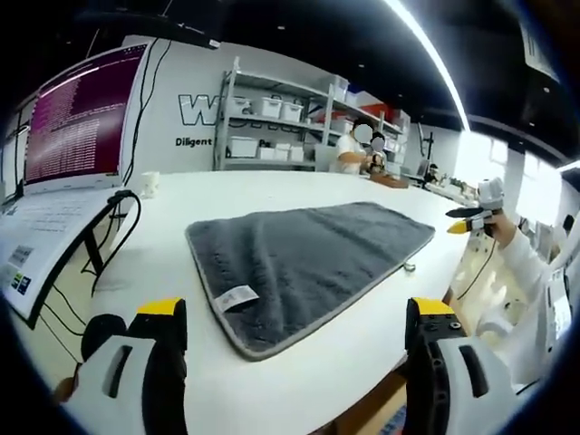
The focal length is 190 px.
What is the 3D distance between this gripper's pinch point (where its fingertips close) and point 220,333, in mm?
120

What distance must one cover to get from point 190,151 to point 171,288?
264.5cm

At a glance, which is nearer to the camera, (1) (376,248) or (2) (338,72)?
(1) (376,248)

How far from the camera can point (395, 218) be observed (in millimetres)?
613

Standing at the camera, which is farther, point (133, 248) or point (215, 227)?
point (215, 227)

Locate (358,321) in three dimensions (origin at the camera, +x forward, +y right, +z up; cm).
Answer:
(21.3, 8.4, -13.5)

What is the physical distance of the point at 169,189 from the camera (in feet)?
2.127

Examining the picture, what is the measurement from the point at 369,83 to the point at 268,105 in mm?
2861

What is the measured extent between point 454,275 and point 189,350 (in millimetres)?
507

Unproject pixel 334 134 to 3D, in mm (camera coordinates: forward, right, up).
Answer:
(2994, 695, 1406)

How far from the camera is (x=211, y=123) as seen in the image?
91.12 inches

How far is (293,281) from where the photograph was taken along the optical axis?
0.275 metres

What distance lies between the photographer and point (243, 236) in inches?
14.80

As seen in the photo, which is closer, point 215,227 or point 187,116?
point 215,227

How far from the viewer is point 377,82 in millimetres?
3102

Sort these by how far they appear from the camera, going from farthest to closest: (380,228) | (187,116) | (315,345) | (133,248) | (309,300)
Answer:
(187,116)
(380,228)
(133,248)
(309,300)
(315,345)

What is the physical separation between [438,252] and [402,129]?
5309 millimetres

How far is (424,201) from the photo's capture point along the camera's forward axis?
3.662 feet

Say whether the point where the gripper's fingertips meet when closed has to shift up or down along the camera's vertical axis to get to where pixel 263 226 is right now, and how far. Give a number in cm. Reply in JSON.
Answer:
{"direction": "up", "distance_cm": 3.1}

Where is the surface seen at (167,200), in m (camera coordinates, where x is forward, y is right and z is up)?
(0.531, -0.416, 0.055)

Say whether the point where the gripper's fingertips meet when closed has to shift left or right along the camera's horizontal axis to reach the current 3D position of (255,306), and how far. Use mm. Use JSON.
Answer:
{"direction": "left", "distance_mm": 45}

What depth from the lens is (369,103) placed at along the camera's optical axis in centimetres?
401.1

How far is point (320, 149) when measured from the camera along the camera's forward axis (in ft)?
6.667

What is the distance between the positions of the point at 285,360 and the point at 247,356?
3.9 centimetres

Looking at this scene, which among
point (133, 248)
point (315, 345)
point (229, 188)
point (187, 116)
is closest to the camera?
point (315, 345)

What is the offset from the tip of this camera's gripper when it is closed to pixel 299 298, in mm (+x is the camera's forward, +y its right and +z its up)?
(117, 10, -58)

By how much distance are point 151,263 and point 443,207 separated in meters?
1.569
